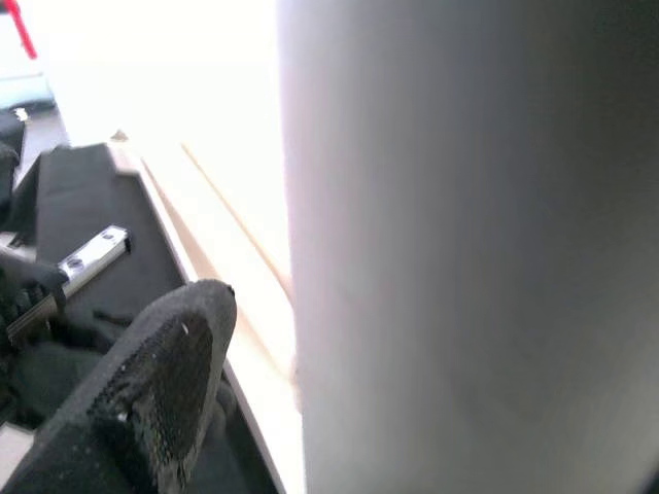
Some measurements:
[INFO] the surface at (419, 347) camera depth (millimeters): 60
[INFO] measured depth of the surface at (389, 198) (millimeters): 76
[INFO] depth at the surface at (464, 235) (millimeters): 70
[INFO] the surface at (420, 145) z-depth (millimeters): 69
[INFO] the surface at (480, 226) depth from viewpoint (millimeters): 68
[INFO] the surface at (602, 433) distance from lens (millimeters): 55
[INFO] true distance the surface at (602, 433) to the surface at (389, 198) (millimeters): 47
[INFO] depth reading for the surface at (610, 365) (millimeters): 52
